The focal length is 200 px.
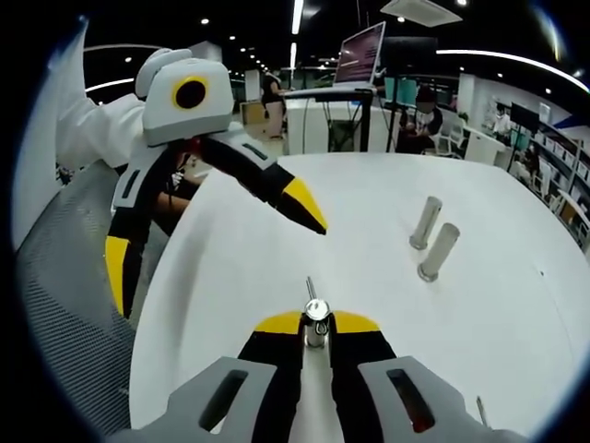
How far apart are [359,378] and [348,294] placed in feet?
0.41

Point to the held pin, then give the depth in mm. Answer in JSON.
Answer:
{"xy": [316, 318], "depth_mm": 95}

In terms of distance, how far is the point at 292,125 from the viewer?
1984mm

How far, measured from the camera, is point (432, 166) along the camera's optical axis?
43.5 centimetres

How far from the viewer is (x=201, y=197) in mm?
323

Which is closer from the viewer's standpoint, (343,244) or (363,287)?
(363,287)

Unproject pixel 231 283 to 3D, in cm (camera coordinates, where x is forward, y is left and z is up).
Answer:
(18.2, 7.7, -6.0)

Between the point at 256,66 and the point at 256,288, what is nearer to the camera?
the point at 256,288

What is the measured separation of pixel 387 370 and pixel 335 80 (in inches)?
35.62

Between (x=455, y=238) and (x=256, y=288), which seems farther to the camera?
(x=256, y=288)

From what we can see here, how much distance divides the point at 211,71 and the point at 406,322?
0.25m

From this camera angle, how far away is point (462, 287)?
0.526 feet

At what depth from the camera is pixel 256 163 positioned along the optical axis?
0.15 meters

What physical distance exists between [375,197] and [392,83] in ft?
5.84

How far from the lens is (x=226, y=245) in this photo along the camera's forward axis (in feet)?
0.74

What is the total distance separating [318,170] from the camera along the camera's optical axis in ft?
1.28

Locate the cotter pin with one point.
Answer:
[311,287]

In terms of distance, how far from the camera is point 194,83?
3.47 inches

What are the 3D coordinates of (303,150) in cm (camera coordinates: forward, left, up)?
(210.5, 4.5, 84.7)
